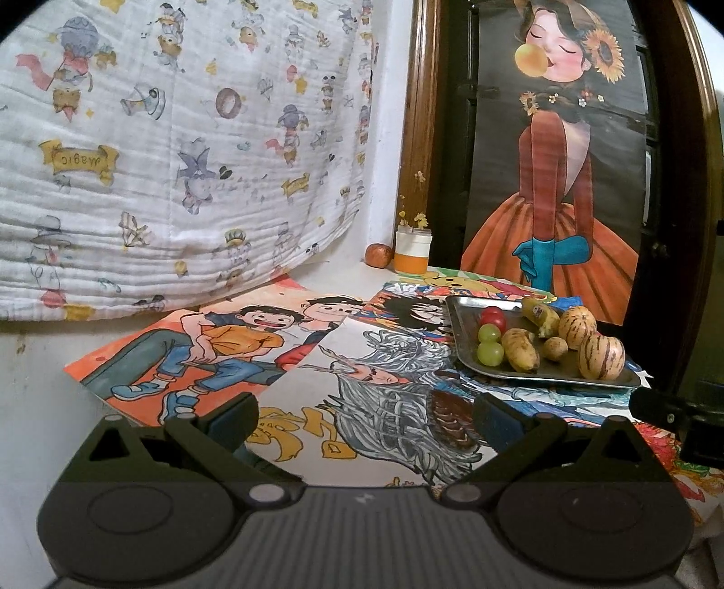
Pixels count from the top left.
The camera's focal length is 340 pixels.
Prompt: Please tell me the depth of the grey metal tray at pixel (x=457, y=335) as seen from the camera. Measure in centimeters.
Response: Somewhere near 35.5 centimeters.

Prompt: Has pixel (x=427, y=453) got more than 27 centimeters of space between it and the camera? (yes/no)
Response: no

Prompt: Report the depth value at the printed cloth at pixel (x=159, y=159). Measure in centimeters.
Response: About 22.9 centimeters.

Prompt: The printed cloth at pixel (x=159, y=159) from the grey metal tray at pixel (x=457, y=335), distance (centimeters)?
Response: Best guess: 34.5 centimeters.

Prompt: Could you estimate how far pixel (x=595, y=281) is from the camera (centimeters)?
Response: Pixel (x=595, y=281) sits about 87.9 centimeters away.

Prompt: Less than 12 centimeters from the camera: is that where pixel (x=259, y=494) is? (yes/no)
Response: yes

